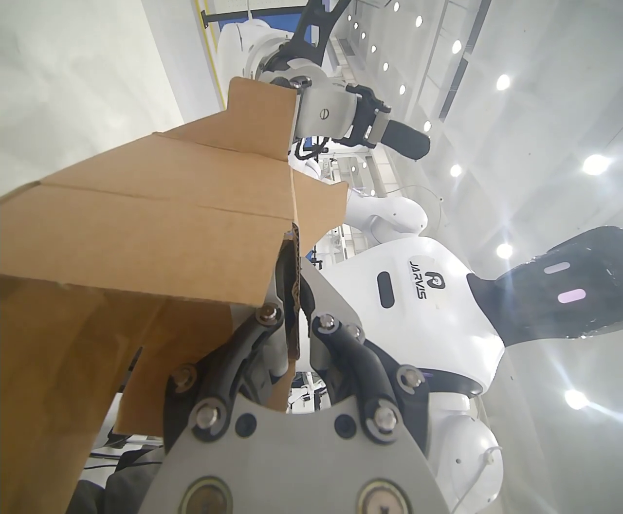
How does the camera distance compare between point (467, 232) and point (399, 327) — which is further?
point (467, 232)

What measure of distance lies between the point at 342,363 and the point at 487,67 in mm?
5458

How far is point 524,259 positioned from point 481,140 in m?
2.05

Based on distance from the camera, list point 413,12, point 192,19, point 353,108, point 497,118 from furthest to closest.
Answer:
point 413,12, point 497,118, point 192,19, point 353,108

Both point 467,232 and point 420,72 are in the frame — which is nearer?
point 467,232

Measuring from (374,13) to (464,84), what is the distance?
3.49m

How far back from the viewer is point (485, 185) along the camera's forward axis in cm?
369.3

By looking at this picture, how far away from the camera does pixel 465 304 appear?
0.37 metres

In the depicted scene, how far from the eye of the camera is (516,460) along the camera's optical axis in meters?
3.13

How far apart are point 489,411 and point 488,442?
4.99m

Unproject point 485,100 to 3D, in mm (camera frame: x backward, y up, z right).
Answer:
(-3521, 2610, 3053)

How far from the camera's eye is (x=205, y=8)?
80.58 inches

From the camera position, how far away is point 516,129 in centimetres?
316.6

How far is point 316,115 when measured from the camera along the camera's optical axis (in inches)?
7.41

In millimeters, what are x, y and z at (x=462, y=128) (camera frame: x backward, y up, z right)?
(-4001, 2373, 2950)

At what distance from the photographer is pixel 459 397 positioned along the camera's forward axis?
1.140 feet

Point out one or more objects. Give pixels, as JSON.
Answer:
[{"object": "cardboard wall", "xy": [147, 218]}]

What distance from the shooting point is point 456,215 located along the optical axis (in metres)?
4.26
